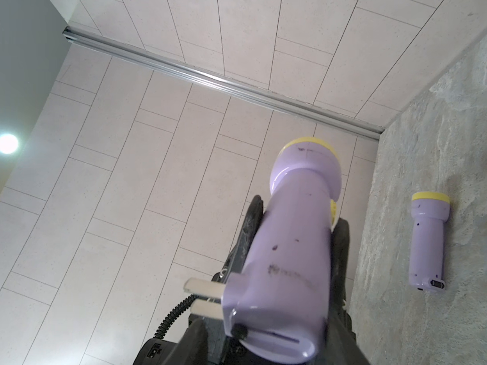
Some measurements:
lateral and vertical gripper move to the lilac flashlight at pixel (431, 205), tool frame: right 23cm and down 10cm
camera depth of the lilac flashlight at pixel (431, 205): 36cm
